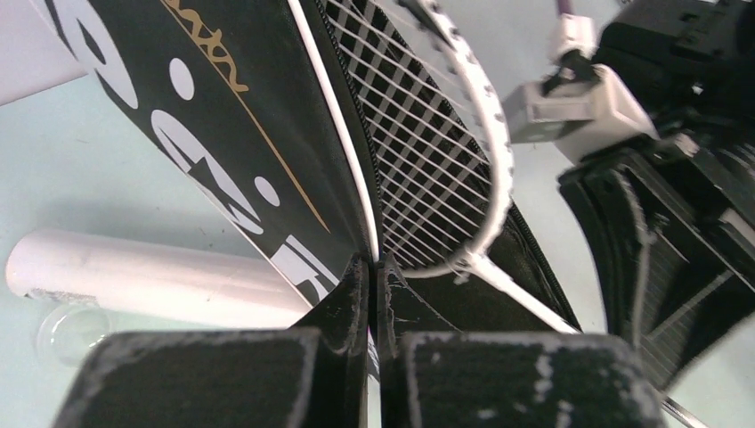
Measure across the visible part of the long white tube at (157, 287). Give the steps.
True size ≈ 6.0 cm
Edge pixels: (154, 315), (163, 246)
Size in the image = √((163 - 154)² + (315 - 246)²) = 70 px
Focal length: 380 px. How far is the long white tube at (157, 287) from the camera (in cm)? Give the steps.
Distance = focal length × true size / size in the image = 380 × 6.0 / 70 = 32.6 cm
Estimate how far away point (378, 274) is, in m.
0.117
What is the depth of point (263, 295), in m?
0.329
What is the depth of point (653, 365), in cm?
18.8
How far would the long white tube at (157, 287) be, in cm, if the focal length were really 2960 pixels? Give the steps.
Distance = focal length × true size / size in the image = 2960 × 6.0 / 70 = 253.7 cm
